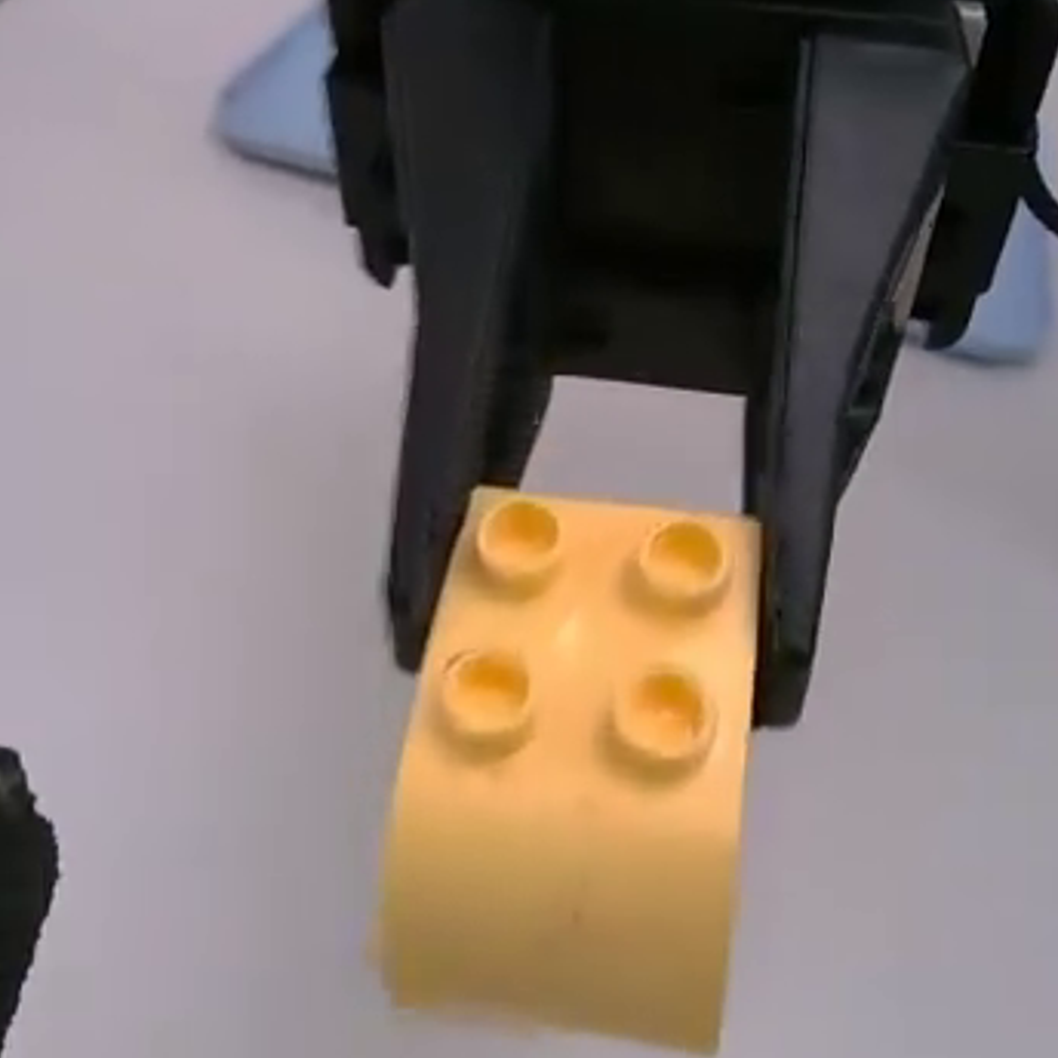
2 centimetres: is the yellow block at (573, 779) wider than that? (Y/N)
Y
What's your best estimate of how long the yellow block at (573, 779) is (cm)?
about 4.7 centimetres
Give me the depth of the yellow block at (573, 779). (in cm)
about 10.4 centimetres
